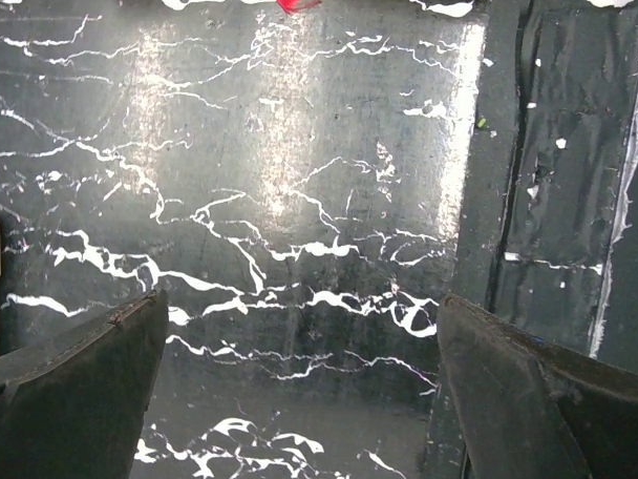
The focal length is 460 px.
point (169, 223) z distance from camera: 31 cm
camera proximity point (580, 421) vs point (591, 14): point (580, 421)
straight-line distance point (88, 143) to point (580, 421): 33 cm
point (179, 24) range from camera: 30 cm
